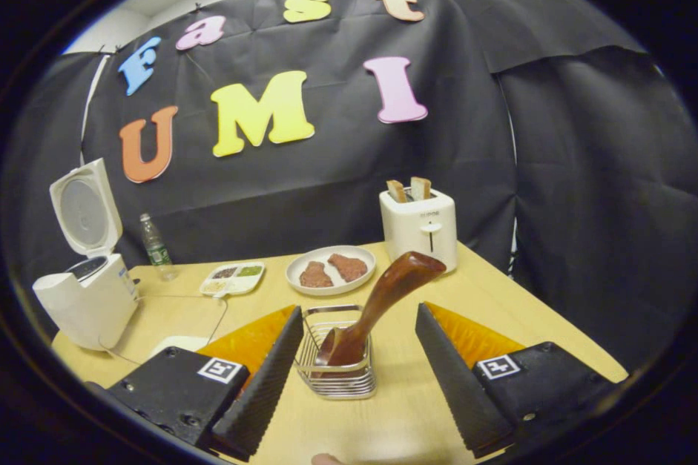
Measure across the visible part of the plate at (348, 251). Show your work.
Physical size ≈ 20.3 cm
Opposite edges: (287, 278), (375, 263)
Apparent size = sqrt((375 - 287)^2 + (278 - 263)^2) = 89 px
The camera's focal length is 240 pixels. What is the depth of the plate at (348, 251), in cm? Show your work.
Depth = focal length * physical size / apparent size = 240 * 20.3 / 89 = 54.7 cm
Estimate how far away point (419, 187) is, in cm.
48.7
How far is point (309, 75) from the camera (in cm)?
67.0
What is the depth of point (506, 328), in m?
0.250
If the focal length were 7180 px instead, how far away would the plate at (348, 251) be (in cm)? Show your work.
Depth = focal length * physical size / apparent size = 7180 * 20.3 / 89 = 1637.7 cm
